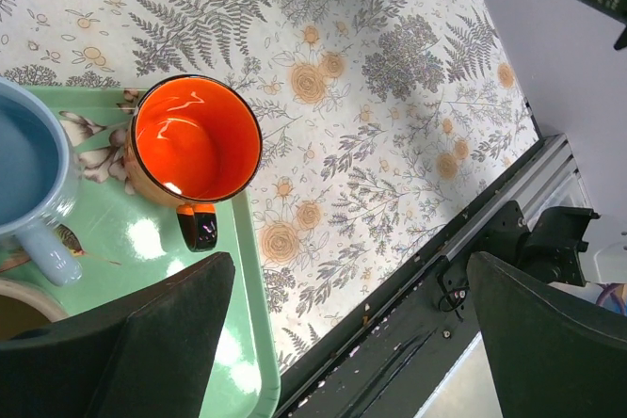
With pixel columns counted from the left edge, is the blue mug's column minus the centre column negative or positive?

Negative.

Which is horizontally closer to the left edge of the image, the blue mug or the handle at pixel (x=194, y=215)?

The blue mug.

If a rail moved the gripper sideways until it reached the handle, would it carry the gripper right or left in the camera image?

Left.

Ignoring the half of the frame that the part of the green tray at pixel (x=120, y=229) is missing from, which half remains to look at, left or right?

Left.

